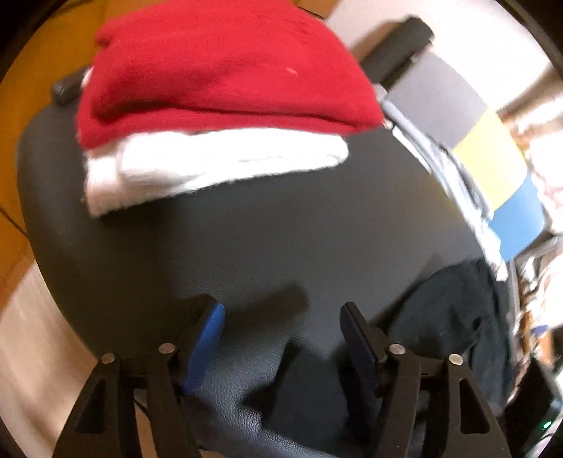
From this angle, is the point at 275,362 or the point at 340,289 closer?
the point at 275,362

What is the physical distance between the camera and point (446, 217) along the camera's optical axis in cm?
36.1

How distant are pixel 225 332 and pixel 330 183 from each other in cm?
19.9

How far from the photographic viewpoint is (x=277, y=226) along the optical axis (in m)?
0.197

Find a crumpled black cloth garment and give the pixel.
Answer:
(454, 317)

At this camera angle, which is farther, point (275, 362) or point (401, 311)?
point (401, 311)

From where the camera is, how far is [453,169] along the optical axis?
24.19 inches

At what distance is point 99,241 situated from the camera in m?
0.132

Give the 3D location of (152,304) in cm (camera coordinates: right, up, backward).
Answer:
(-9.1, -4.2, -13.3)

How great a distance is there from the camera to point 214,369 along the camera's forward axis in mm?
131

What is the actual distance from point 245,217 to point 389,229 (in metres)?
0.186

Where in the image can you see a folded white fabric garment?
(211,166)

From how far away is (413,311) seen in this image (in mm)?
209

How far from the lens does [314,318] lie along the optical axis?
0.172 metres

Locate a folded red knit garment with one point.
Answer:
(225, 70)

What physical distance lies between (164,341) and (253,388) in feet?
0.236

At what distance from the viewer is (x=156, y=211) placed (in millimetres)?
162

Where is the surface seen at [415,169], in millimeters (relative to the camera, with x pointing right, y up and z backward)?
(296, 167, -389)

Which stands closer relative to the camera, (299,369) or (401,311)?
(299,369)

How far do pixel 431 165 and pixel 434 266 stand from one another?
56.2 cm
